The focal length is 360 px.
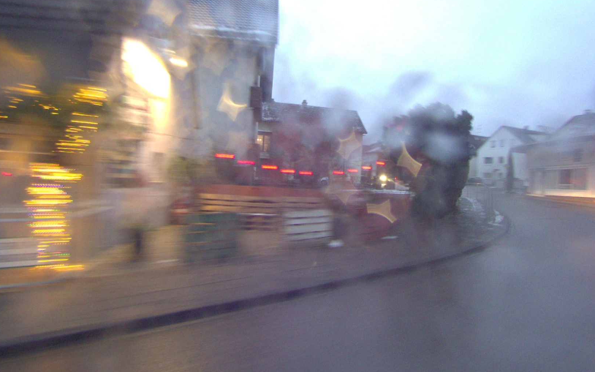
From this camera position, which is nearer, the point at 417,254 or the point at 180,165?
the point at 417,254

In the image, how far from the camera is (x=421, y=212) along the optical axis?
11.6 meters

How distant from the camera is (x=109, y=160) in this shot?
6.39m

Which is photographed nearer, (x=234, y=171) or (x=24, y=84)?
(x=24, y=84)

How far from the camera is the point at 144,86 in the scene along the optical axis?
7.89m

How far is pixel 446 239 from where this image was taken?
9.37m

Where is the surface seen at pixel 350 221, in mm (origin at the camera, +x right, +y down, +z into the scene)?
(1408, 912, 9558)

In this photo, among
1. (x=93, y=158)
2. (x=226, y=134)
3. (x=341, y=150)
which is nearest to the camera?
(x=93, y=158)

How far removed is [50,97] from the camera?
5.21 m

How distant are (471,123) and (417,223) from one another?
3.35 metres

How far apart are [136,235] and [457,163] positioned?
9.31 meters

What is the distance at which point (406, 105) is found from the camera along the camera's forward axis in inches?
467

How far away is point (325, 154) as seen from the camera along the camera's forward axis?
15.7 meters

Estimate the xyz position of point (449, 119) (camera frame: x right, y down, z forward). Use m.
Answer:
(4.83, -2.02, 11.41)

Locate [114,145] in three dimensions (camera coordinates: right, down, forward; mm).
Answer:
(-3211, -694, 6322)

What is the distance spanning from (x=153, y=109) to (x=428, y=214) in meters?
8.74

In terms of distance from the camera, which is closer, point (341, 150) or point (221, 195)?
point (221, 195)

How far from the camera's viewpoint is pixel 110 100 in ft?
18.4

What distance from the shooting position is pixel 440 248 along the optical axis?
27.5 ft

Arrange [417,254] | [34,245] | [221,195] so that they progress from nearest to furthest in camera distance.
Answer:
1. [34,245]
2. [417,254]
3. [221,195]

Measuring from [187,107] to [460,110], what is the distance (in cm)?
897

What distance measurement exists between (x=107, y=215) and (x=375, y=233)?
638 cm

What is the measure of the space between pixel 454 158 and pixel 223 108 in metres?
11.3
